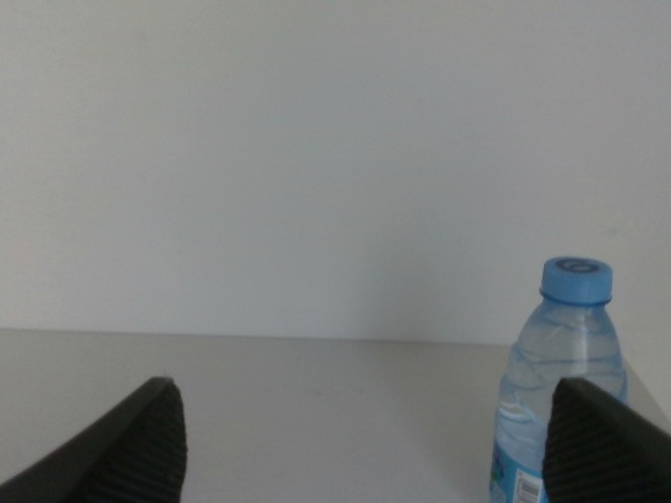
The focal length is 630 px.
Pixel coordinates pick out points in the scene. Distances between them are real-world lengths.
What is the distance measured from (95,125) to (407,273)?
290mm

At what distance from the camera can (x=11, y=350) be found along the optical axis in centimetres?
54.4

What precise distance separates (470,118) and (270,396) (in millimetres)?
268

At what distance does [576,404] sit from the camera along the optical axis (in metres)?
0.105

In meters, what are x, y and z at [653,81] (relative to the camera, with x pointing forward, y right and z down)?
(0.485, 0.243, -0.130)

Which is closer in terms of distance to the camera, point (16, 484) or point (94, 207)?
point (16, 484)

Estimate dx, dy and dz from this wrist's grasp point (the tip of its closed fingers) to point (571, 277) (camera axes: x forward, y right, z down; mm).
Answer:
(175, 102, -19)

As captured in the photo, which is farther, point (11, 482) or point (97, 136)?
point (97, 136)

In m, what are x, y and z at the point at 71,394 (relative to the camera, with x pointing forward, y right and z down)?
(0.482, -0.200, 0.109)

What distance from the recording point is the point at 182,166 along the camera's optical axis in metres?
0.530

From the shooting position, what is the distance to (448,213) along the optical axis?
0.531m

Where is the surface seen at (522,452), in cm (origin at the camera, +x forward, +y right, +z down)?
(31.7, 9.3, 10.0)

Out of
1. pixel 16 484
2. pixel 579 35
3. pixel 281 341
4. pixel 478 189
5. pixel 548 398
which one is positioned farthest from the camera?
pixel 281 341

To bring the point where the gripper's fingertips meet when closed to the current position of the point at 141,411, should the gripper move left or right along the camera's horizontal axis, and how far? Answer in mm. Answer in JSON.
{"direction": "left", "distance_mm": 37}

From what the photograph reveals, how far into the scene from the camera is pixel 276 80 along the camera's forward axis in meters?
0.500

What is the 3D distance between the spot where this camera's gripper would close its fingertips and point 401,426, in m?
0.345

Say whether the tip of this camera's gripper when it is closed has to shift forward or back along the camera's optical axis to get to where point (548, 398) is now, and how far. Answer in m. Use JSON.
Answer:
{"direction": "forward", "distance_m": 0.184}

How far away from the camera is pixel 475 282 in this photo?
1.815ft

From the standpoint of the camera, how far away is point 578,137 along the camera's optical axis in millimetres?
503

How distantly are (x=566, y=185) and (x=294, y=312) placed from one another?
0.846 ft

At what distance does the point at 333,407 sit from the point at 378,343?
105 millimetres

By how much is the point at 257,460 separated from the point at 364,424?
0.081m

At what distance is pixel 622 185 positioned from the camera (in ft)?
1.687

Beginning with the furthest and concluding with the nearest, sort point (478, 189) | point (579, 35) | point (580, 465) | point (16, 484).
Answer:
point (478, 189)
point (579, 35)
point (580, 465)
point (16, 484)

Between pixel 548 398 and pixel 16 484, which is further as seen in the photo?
pixel 548 398

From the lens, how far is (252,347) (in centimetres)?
55.2

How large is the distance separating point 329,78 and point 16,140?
0.267 meters
